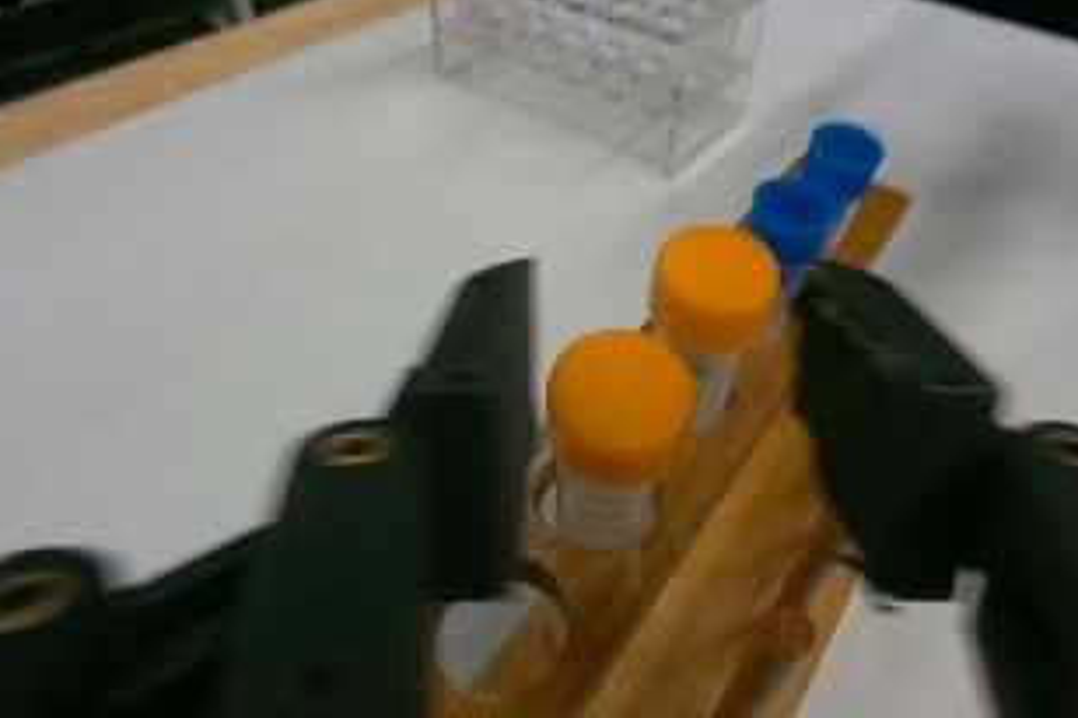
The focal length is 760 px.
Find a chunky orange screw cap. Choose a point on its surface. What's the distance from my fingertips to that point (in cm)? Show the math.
Where the fingertips would meet: at (668, 342), depth ≈ 11.2 cm
Chunky orange screw cap: at (621, 394), depth ≈ 10.4 cm
Forward = object depth - fingertip depth = 10.4 - 11.2 = -0.8 cm
Right of the fingertips ≈ -0.7 cm
Down from the fingertips ≈ 0.7 cm
Straight-line distance = sqrt(forward^2 + right^2 + down^2) = sqrt((-0.8)^2 + (-0.7)^2 + 0.7^2) = 1.3 cm
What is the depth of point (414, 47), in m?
0.456
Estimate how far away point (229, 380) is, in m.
0.262
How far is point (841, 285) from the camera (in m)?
0.097
